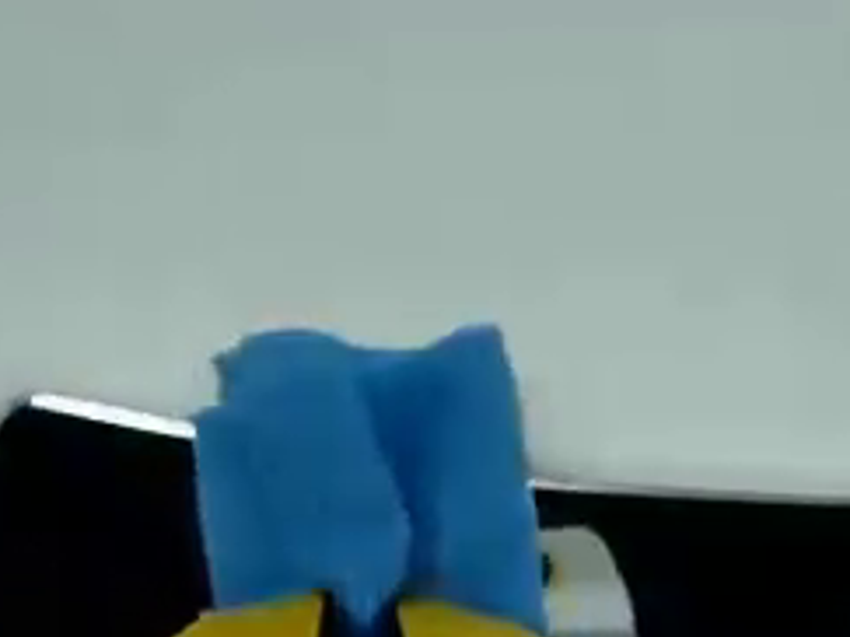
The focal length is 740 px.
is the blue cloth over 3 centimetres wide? yep
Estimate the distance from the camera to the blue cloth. 11.2 centimetres
